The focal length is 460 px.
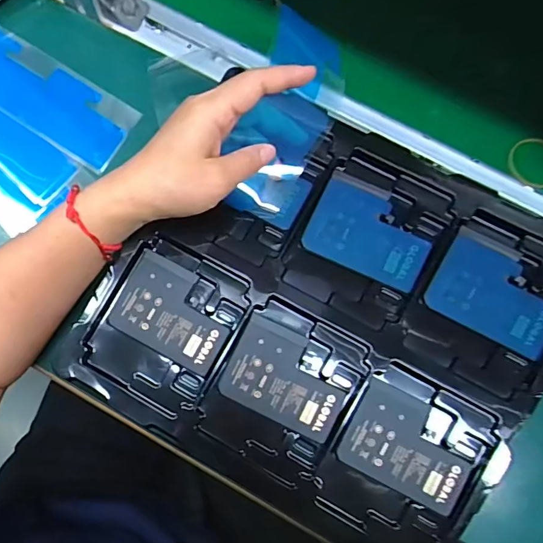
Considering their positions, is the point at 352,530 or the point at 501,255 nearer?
the point at 352,530

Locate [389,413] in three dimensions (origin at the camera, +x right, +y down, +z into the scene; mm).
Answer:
(84, 106, 348)

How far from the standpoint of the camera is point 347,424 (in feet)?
1.133

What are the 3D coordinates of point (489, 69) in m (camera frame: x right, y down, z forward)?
(0.217, -0.201, 0.555)

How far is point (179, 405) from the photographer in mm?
334

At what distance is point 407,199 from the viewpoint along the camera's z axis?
1.266 feet

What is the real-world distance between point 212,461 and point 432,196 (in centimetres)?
25.9

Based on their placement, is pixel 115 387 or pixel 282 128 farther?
pixel 282 128

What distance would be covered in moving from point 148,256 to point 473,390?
259 millimetres

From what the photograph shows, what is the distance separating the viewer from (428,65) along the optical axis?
0.629 m

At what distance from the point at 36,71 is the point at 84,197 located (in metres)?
0.201

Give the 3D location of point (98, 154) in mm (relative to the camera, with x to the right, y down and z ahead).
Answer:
(-156, -103, 414)

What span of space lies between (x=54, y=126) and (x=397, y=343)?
1.146 feet

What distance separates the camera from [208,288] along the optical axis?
359mm

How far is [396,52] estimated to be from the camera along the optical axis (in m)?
0.669

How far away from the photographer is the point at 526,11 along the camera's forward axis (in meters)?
0.514

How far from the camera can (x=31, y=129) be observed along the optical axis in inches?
16.27

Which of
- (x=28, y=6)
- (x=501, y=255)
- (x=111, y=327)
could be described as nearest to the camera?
(x=111, y=327)

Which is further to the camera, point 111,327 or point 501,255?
point 501,255

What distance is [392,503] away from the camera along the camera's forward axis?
337 millimetres

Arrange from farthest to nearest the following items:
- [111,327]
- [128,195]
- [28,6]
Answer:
[28,6]
[111,327]
[128,195]

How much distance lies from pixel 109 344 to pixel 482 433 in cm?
28.0

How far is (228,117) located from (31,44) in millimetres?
258
